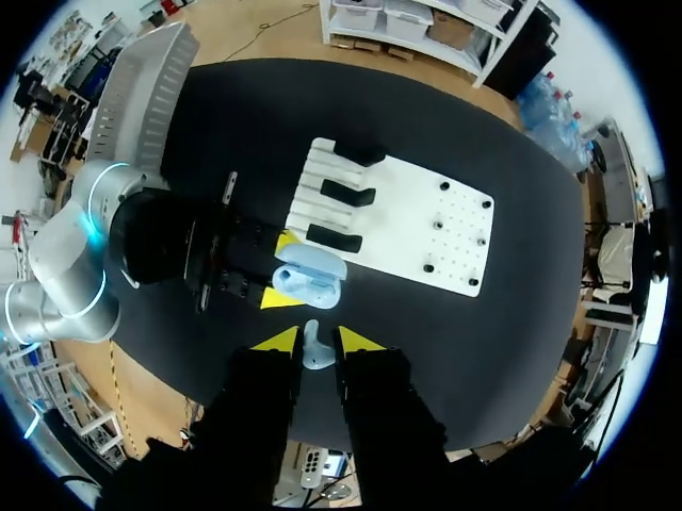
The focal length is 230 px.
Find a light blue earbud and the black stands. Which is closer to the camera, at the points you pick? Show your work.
Light blue earbud: at (313, 347), depth ≈ 10.1 cm
Black stands: at (347, 193), depth ≈ 27.1 cm
Compare the depths: 10.1 < 27.1
Closer to the camera: light blue earbud
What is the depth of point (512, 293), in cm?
28.0
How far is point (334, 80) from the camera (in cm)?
31.0
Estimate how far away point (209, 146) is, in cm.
31.1
